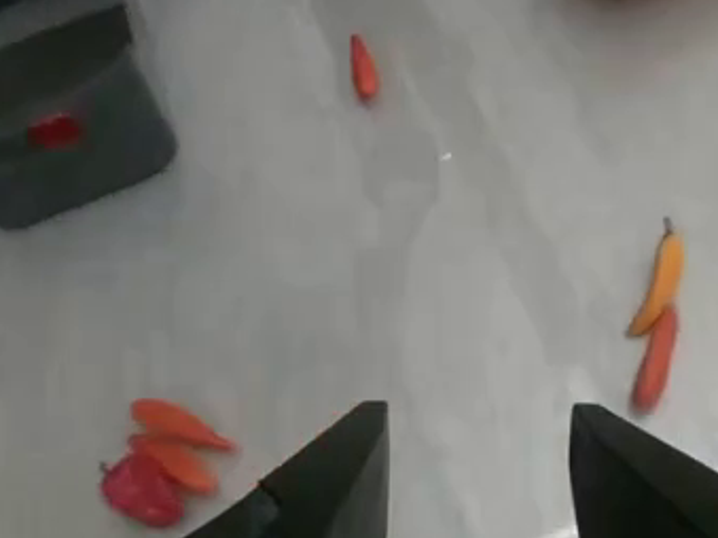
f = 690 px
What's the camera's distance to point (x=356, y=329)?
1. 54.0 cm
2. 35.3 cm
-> 2
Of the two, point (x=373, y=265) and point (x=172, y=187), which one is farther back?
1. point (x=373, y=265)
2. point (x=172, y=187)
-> 2
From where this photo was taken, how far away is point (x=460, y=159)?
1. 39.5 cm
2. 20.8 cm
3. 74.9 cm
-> 1
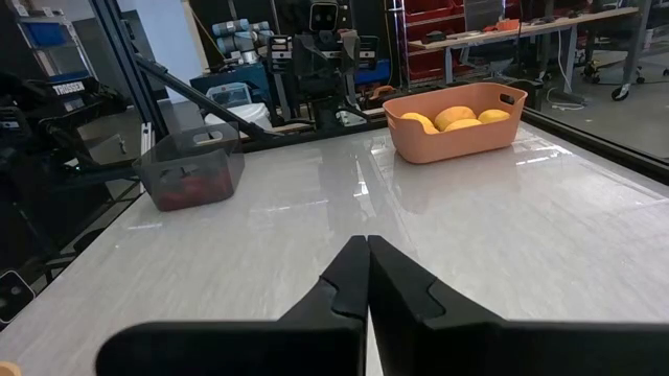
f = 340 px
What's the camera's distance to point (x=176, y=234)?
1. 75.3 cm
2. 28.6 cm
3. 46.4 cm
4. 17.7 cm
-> 3
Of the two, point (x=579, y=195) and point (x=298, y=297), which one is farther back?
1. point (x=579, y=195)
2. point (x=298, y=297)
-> 1
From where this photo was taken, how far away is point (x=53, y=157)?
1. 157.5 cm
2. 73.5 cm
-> 2
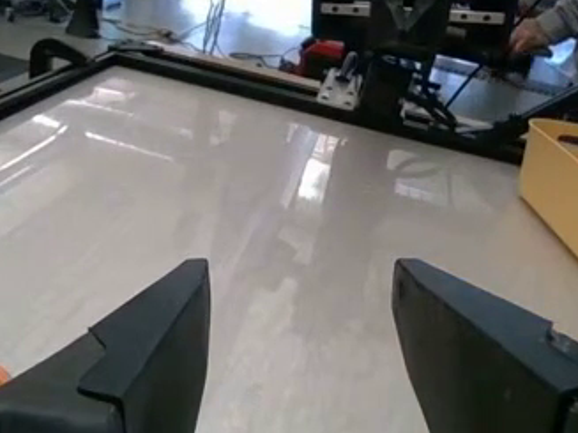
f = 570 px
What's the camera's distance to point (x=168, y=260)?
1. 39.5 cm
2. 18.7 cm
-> 1
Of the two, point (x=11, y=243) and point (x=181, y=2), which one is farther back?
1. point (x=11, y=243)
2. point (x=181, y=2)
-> 2
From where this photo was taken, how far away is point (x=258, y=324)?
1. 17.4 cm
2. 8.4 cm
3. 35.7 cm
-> 3
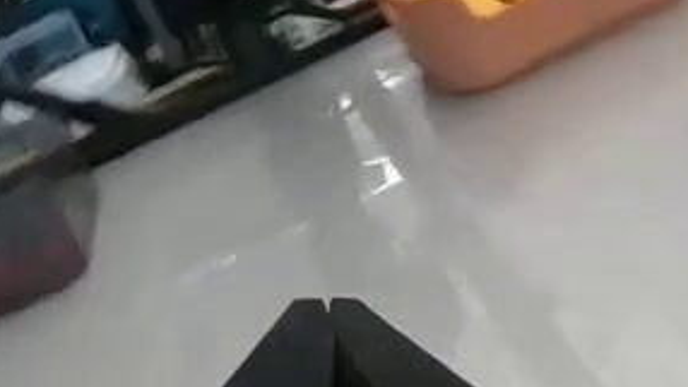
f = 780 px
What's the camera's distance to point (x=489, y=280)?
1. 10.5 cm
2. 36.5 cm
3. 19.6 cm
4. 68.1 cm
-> 2
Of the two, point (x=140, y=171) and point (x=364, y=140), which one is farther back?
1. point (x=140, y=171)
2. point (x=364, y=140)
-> 1
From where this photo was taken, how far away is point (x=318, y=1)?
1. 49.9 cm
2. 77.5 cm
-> 2
